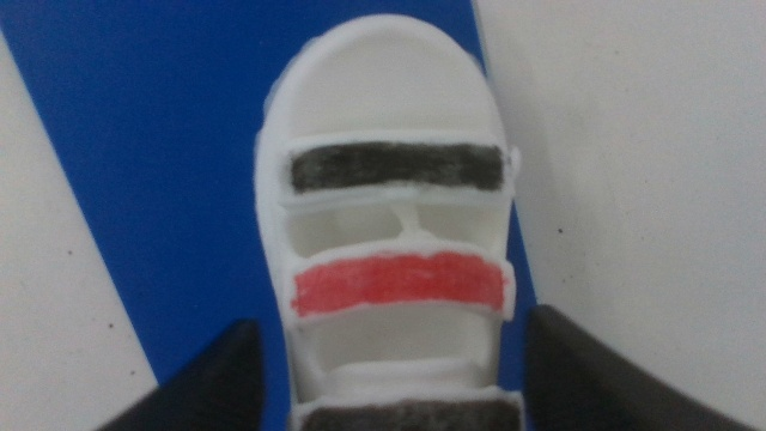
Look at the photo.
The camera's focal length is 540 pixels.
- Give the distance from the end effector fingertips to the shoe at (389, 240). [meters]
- 0.028 meters
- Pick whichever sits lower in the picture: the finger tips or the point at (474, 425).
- the point at (474, 425)
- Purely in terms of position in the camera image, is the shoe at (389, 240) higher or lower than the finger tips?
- higher
